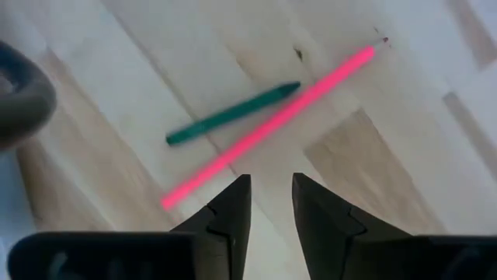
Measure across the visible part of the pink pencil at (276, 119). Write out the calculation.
True size ≈ 17.4 cm
Endpoints: (162, 205), (380, 43)
Size in pixels = √((380 − 162)² + (205 − 43)²) = 272 px
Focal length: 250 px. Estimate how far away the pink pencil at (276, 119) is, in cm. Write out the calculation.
Distance = focal length × true size / size in pixels = 250 × 17.4 / 272 = 16.0 cm
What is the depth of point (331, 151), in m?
0.164
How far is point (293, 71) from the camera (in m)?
0.158
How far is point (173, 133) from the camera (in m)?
0.160
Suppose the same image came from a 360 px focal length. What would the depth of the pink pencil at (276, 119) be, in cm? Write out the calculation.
Distance = focal length × true size / size in pixels = 360 × 17.4 / 272 = 23.0 cm
